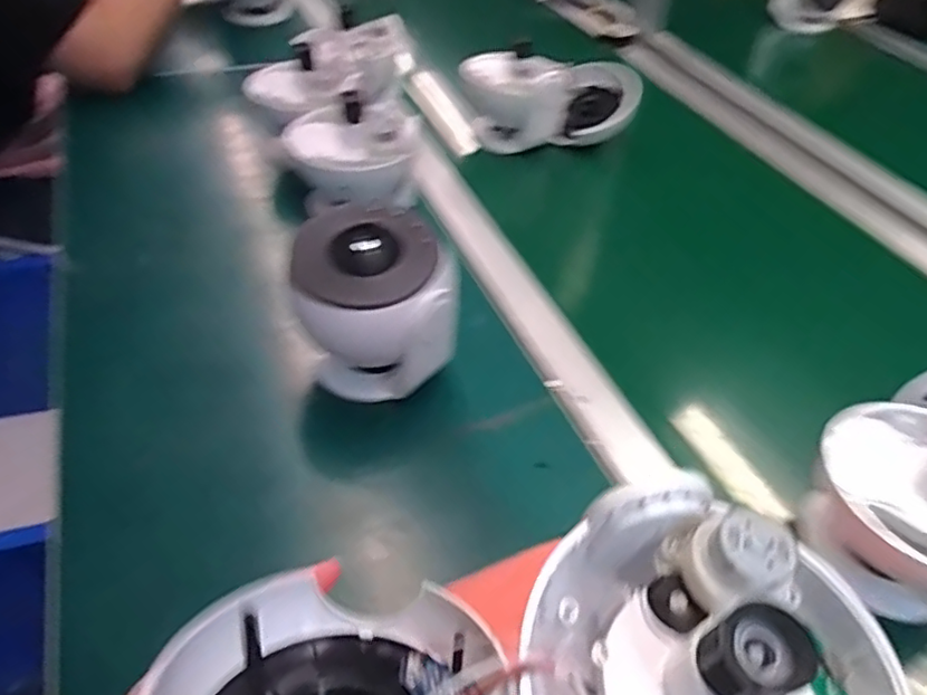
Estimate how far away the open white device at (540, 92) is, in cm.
77.5
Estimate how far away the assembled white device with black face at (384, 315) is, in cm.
47.6
